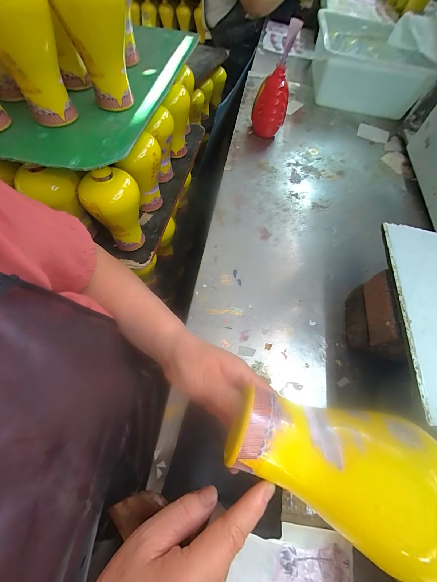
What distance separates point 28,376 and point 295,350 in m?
0.357

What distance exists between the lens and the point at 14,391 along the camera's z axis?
0.535ft

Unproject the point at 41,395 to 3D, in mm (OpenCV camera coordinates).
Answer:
(-135, 80, 177)

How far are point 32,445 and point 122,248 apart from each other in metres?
0.450

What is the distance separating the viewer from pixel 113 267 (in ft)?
1.125

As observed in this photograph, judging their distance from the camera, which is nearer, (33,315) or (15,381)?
(15,381)

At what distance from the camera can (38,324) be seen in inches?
7.79

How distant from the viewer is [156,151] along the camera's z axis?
19.52 inches

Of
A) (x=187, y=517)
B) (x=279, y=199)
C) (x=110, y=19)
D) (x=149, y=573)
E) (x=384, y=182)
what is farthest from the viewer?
(x=384, y=182)

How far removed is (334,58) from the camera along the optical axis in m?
0.643

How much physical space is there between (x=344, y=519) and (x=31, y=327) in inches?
11.22

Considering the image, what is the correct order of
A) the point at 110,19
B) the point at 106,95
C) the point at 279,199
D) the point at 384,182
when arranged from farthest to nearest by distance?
the point at 384,182
the point at 279,199
the point at 106,95
the point at 110,19

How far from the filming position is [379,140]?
72.9cm

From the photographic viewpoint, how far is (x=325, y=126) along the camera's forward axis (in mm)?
729

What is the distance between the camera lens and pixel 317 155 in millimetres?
669

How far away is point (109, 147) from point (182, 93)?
1.121ft

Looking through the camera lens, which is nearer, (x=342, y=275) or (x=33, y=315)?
(x=33, y=315)

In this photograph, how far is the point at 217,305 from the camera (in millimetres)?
426

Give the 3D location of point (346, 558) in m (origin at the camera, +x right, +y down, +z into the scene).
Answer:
(0.153, 0.321, 0.279)

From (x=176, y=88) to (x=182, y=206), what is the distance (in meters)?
0.381

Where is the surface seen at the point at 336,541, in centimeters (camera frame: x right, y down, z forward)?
(14.4, 30.6, 28.4)

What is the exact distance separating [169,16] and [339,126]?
1.092 meters

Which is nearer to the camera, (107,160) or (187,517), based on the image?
(187,517)
